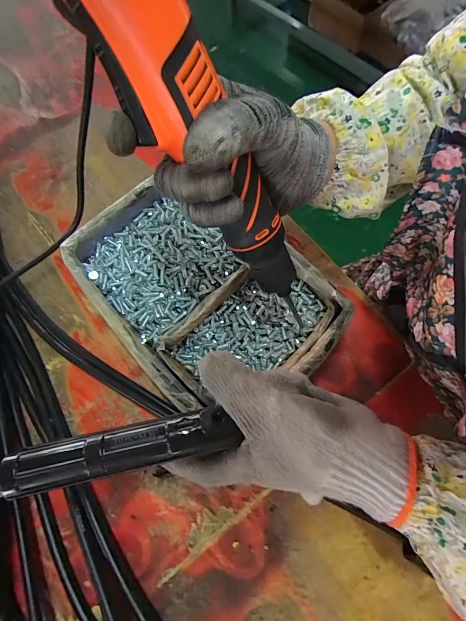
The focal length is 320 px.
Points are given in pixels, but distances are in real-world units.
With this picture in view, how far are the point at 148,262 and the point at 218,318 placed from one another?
0.303 feet

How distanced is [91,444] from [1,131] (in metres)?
0.490

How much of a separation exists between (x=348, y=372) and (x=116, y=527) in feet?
0.852

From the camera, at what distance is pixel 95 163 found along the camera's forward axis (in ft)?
1.413

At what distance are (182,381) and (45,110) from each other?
1.569ft

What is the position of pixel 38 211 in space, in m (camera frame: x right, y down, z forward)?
(-0.252, -0.129, 0.411)

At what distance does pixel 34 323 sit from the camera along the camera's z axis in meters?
0.349

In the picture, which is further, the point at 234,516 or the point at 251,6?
the point at 251,6

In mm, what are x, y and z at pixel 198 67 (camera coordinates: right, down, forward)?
(-16, -113, 147)

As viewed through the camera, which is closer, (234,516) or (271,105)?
(271,105)

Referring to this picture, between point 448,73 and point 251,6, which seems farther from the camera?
point 251,6

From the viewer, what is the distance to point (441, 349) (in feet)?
0.666

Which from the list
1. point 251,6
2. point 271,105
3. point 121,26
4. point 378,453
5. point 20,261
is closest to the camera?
point 121,26

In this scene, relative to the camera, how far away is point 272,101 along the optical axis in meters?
0.162

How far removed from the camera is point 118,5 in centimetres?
12.5

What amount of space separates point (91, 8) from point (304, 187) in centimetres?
14.4

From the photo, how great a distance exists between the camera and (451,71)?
250 millimetres

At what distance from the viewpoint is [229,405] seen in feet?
0.665

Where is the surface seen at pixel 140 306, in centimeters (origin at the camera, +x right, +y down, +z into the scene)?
(-9.3, -0.4, 31.8)

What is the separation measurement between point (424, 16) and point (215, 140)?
1867 millimetres

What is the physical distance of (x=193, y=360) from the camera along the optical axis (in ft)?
0.995

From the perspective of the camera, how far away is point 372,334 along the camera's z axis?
0.331 meters

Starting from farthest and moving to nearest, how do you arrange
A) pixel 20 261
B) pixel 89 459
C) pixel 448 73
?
pixel 20 261
pixel 448 73
pixel 89 459
